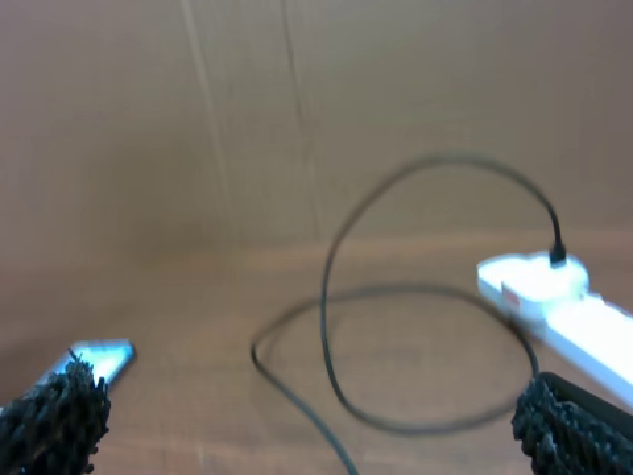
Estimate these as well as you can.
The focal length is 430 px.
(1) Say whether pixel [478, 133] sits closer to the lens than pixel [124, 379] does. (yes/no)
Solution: no
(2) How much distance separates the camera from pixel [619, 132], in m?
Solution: approximately 0.518 m
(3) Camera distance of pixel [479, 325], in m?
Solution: approximately 0.412 m
